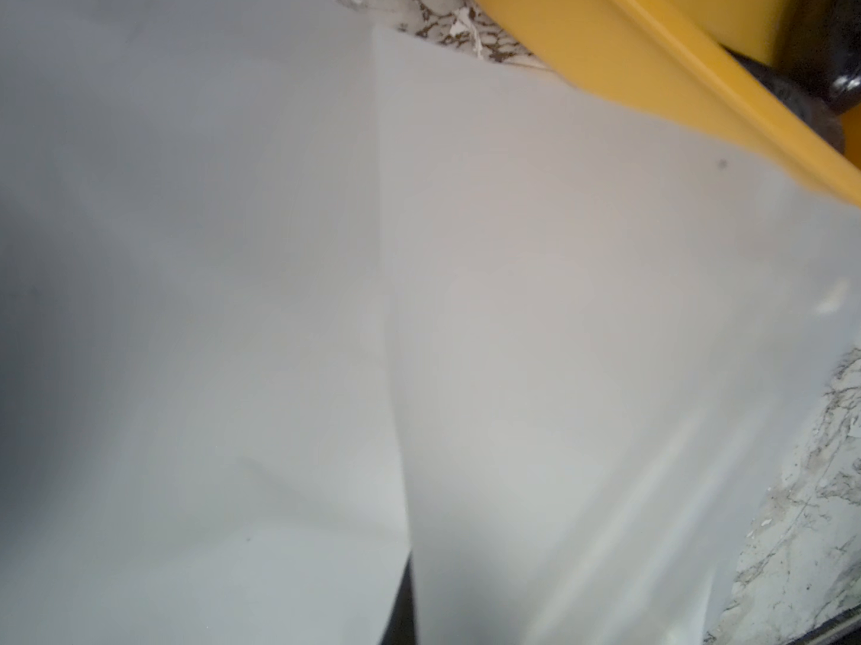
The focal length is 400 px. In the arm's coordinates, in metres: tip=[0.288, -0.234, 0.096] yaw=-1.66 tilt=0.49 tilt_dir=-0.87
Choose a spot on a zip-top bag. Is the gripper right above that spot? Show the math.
Zip-top bag: pixel (539, 333)
Spot straight below the gripper: (374, 405)
Gap right in the image: about 0.078 m
Gap up in the image: about 0.022 m
Image right, in the arm's axes = (cos(yaw), sin(yaw)) = (cos(-1.66), sin(-1.66)) = (-0.089, -0.996)
Image up, in the arm's axes = (-sin(yaw), cos(yaw)) = (0.996, -0.089)
Move = gap right * image right + gap up * image up = 0.078 * (-0.089, -0.996) + 0.022 * (0.996, -0.089) = (0.015, -0.080) m
Goal = tip + move = (0.288, -0.234) + (0.015, -0.080) = (0.303, -0.314) m
Length of the move = sqrt(0.015^2 + (-0.080)^2) = 0.081 m
Lined up (within 0.02 m)? 0.081 >= 0.02, so no
